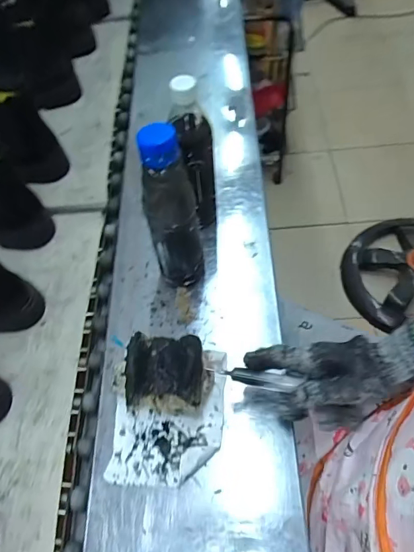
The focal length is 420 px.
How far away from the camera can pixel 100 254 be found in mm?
669

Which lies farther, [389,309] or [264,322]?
[389,309]

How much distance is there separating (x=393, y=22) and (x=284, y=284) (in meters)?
1.473

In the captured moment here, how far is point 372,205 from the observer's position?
1.790 meters

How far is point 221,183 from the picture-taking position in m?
0.702

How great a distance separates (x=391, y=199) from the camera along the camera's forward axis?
1.780 m

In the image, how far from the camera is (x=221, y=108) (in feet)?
2.669

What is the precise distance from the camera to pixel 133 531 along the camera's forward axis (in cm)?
41.8

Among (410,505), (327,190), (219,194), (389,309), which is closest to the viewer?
(410,505)

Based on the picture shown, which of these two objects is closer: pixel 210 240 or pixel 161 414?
pixel 161 414

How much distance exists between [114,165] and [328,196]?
117.2 cm

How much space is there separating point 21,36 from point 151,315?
0.599 meters

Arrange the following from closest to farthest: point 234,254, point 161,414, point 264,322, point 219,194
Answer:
point 161,414 → point 264,322 → point 234,254 → point 219,194

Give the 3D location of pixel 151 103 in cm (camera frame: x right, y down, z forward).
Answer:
(-10.1, -30.8, 79.0)

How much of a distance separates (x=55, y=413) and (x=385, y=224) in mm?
1272

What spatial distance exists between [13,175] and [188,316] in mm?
318

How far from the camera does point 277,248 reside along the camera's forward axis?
152.5 cm

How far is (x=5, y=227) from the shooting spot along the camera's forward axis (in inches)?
25.29

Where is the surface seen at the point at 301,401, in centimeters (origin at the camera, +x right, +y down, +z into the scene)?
(9.5, 12.7, 41.5)

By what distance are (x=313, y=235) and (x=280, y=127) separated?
460mm

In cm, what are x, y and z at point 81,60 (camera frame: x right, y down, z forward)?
(-27.0, -46.1, 95.4)

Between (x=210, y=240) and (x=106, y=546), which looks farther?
(x=210, y=240)

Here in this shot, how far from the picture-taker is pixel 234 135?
0.827 m
